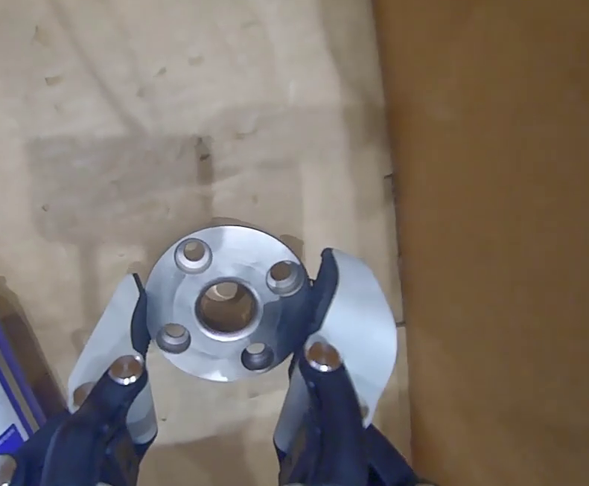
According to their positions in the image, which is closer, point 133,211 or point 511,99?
point 511,99

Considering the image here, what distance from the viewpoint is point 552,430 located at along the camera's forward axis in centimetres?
9.7

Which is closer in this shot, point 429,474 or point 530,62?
point 530,62

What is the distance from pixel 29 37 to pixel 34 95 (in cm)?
1.9

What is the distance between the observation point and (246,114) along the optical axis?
0.427ft

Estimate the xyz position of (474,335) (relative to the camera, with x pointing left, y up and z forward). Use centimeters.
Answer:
(-5.6, -3.0, 12.2)

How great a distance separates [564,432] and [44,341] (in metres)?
0.176

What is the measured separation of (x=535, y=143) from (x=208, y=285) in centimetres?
8.9

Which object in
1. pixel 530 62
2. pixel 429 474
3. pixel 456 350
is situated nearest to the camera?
pixel 530 62

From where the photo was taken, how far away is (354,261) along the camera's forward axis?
113 mm

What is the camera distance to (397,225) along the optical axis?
153mm

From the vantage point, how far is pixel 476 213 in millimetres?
110

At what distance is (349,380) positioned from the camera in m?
0.085

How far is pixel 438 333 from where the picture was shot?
0.143 m

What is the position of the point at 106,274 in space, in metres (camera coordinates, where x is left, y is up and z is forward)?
(0.075, -0.012, 0.130)

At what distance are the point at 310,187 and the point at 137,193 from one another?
6.5 centimetres

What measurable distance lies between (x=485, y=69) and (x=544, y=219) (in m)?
0.037

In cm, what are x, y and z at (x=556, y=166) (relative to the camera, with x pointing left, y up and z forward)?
(-5.3, 1.5, 8.3)

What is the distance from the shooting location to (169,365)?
14.5cm

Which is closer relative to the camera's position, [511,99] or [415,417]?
[511,99]

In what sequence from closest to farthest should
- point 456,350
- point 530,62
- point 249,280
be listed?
point 530,62 < point 249,280 < point 456,350

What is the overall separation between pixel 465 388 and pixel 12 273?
177mm

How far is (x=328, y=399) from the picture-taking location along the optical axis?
0.079 metres
